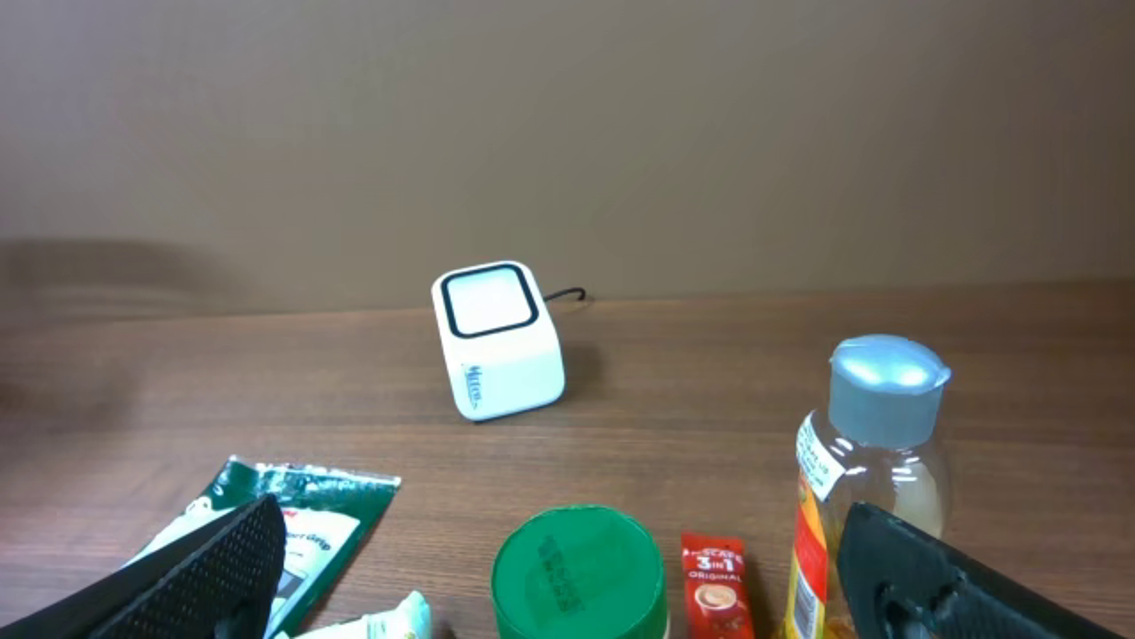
In a horizontally flipped copy of this photo, which side of the barcode would the pale green packet seen at (x=332, y=499) be on: left or right?
right

If both were the same real size, which would look smaller in the photo: the barcode or the pale green packet seen at (x=332, y=499)?
the pale green packet

If they were matching objects, which would take up fewer pixels in this wrist-camera shot, the pale green packet seen at (x=332, y=499) or the barcode?
the pale green packet

If you reflected this image in a mirror held along its bottom edge, would the reflection show the barcode to the right or left of the pale green packet seen at (x=332, y=499)?
right

Rejecting the object shown higher in the frame, which of the white scanner or the pale green packet seen at (x=332, y=499) would be chosen?
the pale green packet

